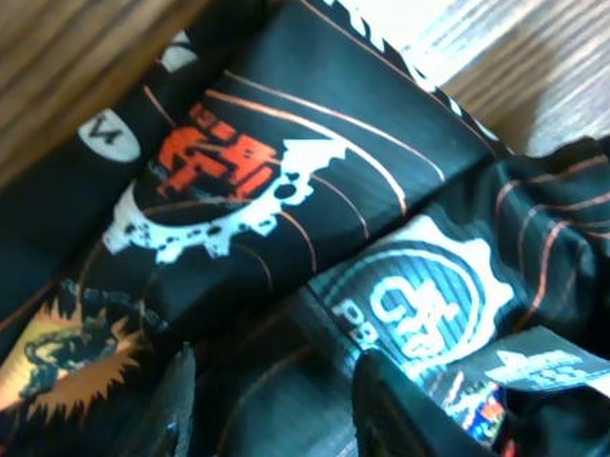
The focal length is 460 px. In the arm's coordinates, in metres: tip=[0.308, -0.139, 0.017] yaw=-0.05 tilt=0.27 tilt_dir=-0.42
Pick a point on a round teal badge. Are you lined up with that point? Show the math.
Round teal badge: pixel (411, 299)
Spot straight below the gripper: (272, 365)
Offset right in the image ≈ 0.030 m
Offset up in the image ≈ 0.012 m
Image right, in the arm's axes = (cos(yaw), sin(yaw)) = (cos(-0.05), sin(-0.05)) = (0.999, -0.050)
Image up, in the arm's axes = (-sin(yaw), cos(yaw)) = (0.050, 0.999)
Move = offset right · image right + offset up · image up = 0.030 · (0.999, -0.050) + 0.012 · (0.050, 0.999) = (0.031, 0.010) m
Target = tip + move = (0.308, -0.139) + (0.031, 0.010) = (0.339, -0.129) m
Distance to move = √(0.031² + 0.010²) = 0.033 m
Lined up (within 0.02 m)? 0.033 ≥ 0.02, so no
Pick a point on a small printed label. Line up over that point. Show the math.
Small printed label: pixel (532, 370)
Spot straight below the gripper: (272, 365)
Offset right in the image ≈ 0.065 m
Offset up in the image ≈ -0.014 m
Image right, in the arm's axes = (cos(yaw), sin(yaw)) = (cos(-0.05), sin(-0.05)) = (0.999, -0.050)
Image up, in the arm's axes = (-sin(yaw), cos(yaw)) = (0.050, 0.999)
Move = offset right · image right + offset up · image up = 0.065 · (0.999, -0.050) + (-0.014) · (0.050, 0.999) = (0.064, -0.017) m
Target = tip + move = (0.308, -0.139) + (0.064, -0.017) = (0.372, -0.156) m
Distance to move = √(0.064² + (-0.017)²) = 0.066 m
Lined up before moving (within 0.02 m)? 0.066 ≥ 0.02, so no
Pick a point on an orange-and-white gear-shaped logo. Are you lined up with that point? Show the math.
Orange-and-white gear-shaped logo: pixel (212, 171)
Spot straight below the gripper: (272, 365)
Offset right in the image ≈ -0.008 m
Offset up in the image ≈ 0.041 m
Image right, in the arm's axes = (cos(yaw), sin(yaw)) = (cos(-0.05), sin(-0.05)) = (0.999, -0.050)
Image up, in the arm's axes = (-sin(yaw), cos(yaw)) = (0.050, 0.999)
Move = offset right · image right + offset up · image up = -0.008 · (0.999, -0.050) + 0.041 · (0.050, 0.999) = (-0.006, 0.041) m
Target = tip + move = (0.308, -0.139) + (-0.006, 0.041) = (0.302, -0.098) m
Distance to move = √((-0.006)² + 0.041²) = 0.041 m
Lined up (within 0.02 m)? 0.041 ≥ 0.02, so no
